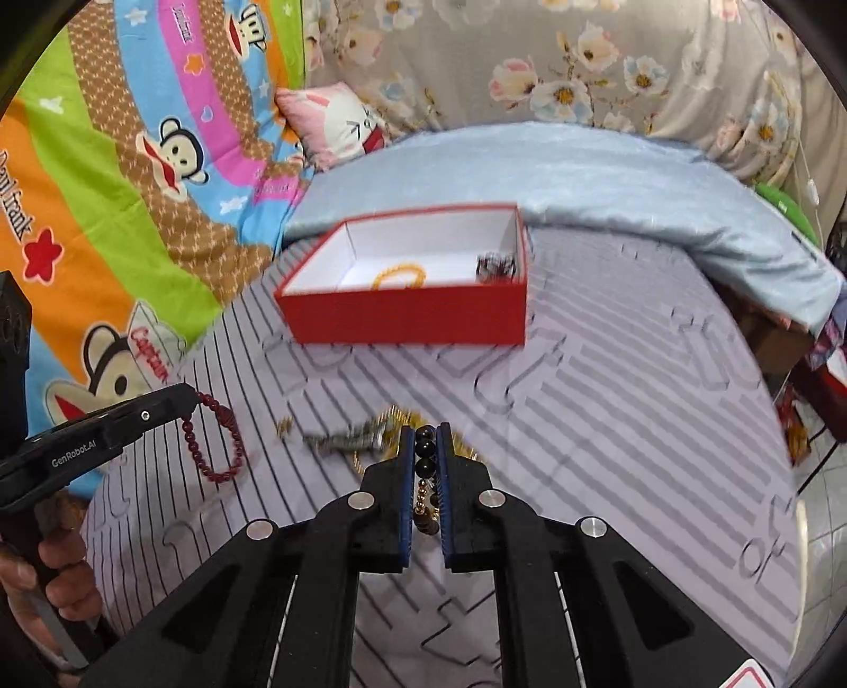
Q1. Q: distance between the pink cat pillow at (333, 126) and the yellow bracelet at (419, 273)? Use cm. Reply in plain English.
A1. approx 82.7 cm

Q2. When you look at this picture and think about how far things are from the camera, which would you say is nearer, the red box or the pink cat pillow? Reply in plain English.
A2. It's the red box.

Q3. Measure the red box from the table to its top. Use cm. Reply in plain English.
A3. It's 6.4 cm tall.

